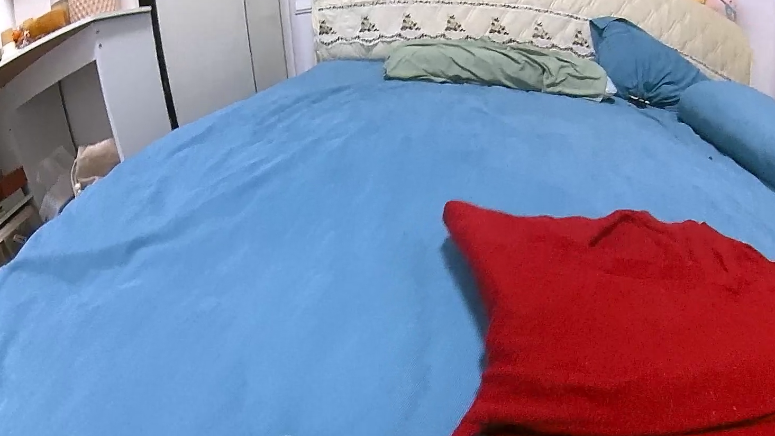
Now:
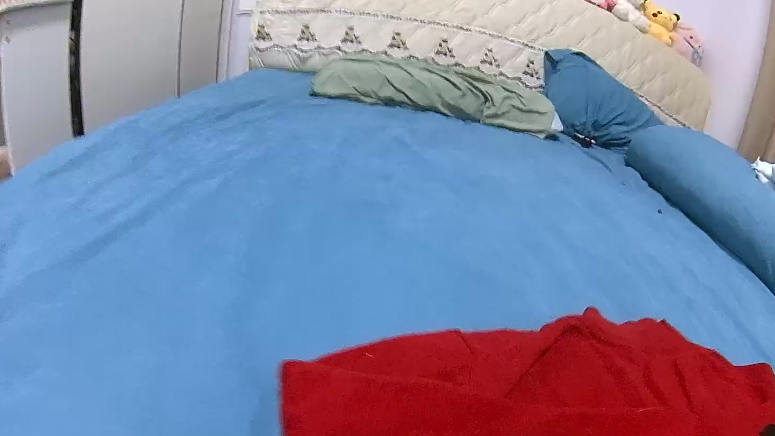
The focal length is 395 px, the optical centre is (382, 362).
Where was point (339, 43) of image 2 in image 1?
[400, 30]
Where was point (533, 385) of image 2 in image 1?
[601, 247]
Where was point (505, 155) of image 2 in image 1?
[567, 116]
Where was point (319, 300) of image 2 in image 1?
hidden
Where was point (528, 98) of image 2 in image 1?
[582, 66]
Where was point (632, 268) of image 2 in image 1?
[679, 193]
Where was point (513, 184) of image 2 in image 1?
[576, 136]
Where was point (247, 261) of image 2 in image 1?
[386, 185]
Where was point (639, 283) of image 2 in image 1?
[684, 202]
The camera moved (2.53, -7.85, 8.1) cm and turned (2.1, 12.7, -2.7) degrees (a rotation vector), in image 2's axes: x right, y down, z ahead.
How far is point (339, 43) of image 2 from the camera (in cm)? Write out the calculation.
Match in image 1: (400, 30)
Lens distortion: too large to triangulate
Estimated depth: about 96.0 cm
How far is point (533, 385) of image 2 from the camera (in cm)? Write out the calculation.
Match in image 1: (601, 247)
Lens distortion: too large to triangulate
Estimated depth: about 19.0 cm
